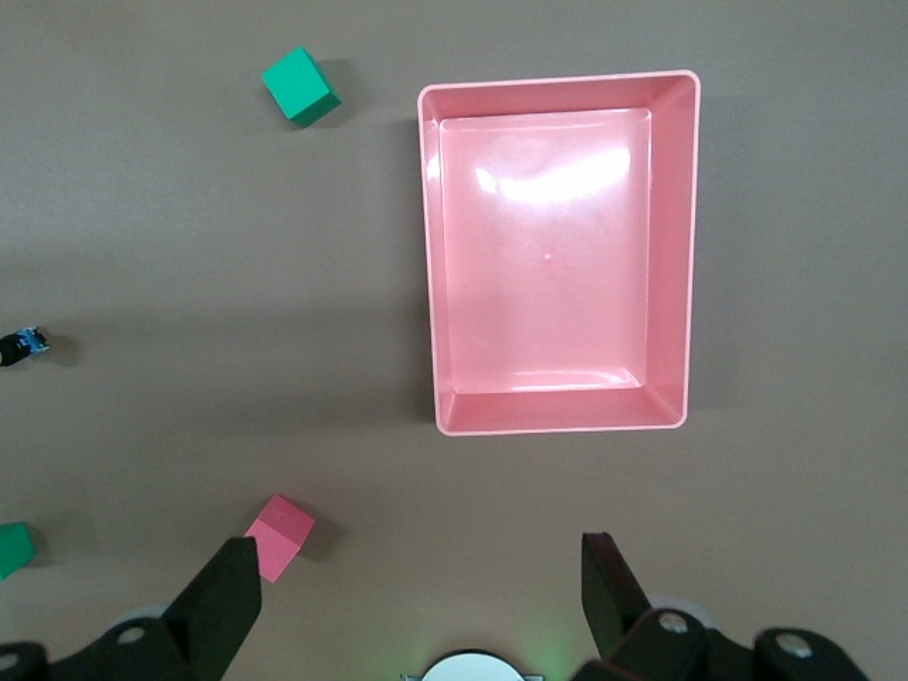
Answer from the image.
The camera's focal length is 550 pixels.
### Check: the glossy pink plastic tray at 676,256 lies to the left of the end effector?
Nope

